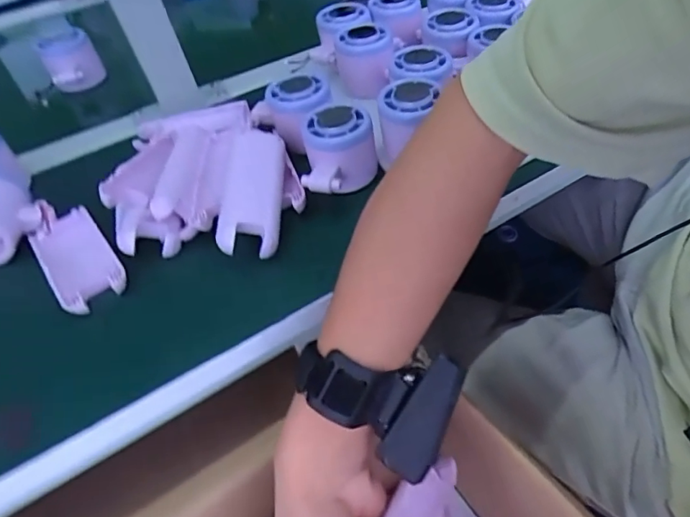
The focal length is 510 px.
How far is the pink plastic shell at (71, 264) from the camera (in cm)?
37.3
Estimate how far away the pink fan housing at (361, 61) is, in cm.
50.1
